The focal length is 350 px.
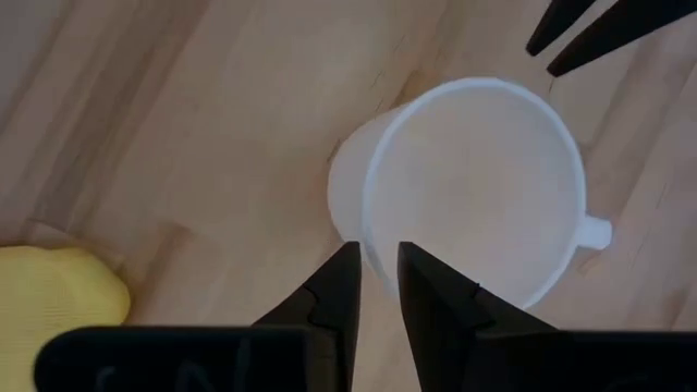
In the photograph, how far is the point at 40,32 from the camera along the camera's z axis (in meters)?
0.161

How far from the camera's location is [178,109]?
17.7 centimetres

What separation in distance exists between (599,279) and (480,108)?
187 mm

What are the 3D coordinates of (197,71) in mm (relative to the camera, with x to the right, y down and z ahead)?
(-78, -65, 177)

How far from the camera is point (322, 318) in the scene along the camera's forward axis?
0.061 meters

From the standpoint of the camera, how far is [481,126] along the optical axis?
15.3 centimetres

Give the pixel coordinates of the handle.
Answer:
(594, 231)

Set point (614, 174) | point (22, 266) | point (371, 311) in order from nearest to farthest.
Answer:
point (22, 266), point (371, 311), point (614, 174)

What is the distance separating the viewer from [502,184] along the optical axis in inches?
6.13

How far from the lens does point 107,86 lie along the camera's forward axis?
0.169 meters

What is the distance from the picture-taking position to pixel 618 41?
0.127 m

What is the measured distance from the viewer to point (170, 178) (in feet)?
0.585

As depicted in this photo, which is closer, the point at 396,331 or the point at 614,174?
the point at 396,331

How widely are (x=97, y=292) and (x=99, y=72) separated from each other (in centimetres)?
10.5

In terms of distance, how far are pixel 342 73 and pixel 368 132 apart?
0.039m

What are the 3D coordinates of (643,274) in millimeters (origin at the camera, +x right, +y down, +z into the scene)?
(216, 56, 258)

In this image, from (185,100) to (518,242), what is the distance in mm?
170

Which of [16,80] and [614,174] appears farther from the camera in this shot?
[614,174]
